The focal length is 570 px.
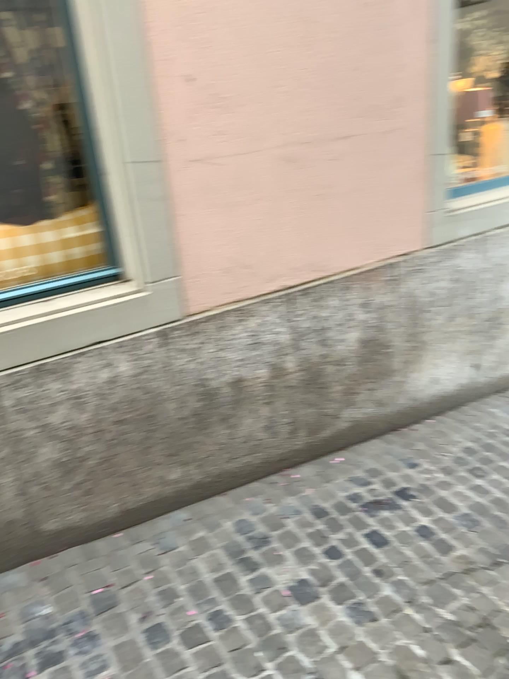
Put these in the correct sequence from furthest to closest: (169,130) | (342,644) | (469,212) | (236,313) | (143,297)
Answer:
1. (469,212)
2. (236,313)
3. (143,297)
4. (169,130)
5. (342,644)

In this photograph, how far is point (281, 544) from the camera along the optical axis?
2232 millimetres

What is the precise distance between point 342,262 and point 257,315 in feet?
1.60

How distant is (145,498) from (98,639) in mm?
599

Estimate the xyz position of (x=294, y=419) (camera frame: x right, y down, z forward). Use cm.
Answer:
(19, 40, 263)

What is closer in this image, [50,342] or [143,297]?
[50,342]

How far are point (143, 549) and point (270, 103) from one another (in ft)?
5.84

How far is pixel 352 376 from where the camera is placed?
9.02 feet

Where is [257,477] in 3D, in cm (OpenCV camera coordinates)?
(2, 67, 262)

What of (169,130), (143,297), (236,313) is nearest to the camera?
(169,130)

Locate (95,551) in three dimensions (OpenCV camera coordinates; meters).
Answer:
(-0.61, 0.85, 2.19)

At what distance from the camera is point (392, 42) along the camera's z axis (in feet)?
7.70

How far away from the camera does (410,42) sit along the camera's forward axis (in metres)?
2.40

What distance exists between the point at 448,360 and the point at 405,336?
383 mm

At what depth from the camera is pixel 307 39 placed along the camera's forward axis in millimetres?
2146

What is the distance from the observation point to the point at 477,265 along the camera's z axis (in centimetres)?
301

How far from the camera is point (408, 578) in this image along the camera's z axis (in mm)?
2070

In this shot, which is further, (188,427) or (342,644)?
(188,427)

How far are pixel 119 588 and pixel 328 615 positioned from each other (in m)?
0.74

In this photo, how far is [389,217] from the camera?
8.61ft

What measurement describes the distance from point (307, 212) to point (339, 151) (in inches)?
11.2

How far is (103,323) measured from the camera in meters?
2.06

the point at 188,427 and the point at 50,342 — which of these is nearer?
the point at 50,342
